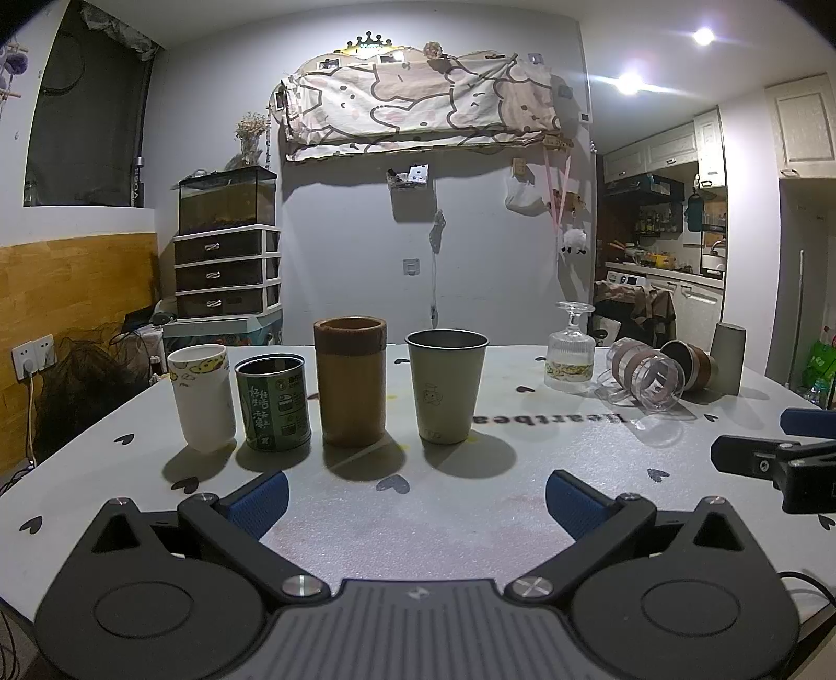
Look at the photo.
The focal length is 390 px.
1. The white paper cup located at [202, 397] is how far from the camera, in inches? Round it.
13 inches
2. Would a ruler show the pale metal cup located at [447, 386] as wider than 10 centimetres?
no
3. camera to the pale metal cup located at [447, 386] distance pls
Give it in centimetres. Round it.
36 centimetres
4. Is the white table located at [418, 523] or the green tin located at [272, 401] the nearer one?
the white table
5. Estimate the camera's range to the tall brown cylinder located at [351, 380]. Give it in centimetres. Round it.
36 centimetres
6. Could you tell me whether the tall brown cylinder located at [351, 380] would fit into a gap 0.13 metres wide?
yes
